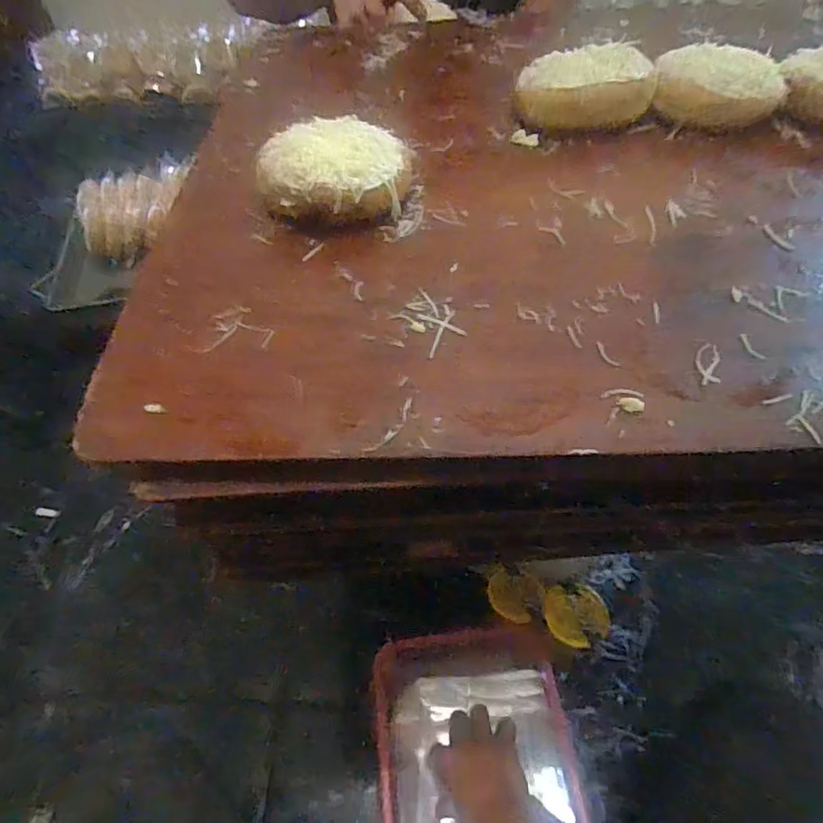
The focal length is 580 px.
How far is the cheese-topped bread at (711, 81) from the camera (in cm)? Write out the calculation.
Edges: (655, 88), (787, 88)
Actual size ≈ 10.1 cm
Apparent size = 787 - 655 = 132 px
Distance = focal length · actual size / apparent size = 580 · 10.1 / 132 = 44.4 cm
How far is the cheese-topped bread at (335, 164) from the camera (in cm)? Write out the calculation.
Edges: (255, 170), (415, 170)
Actual size ≈ 10.5 cm
Apparent size = 415 - 255 = 160 px
Distance = focal length · actual size / apparent size = 580 · 10.5 / 160 = 38.1 cm
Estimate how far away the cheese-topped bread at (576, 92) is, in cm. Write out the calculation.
Edges: (513, 97), (657, 80)
Actual size ≈ 11.1 cm
Apparent size = √((657 - 513)² + (97 - 80)²) = 145 px
Distance = focal length · actual size / apparent size = 580 · 11.1 / 145 = 44.4 cm
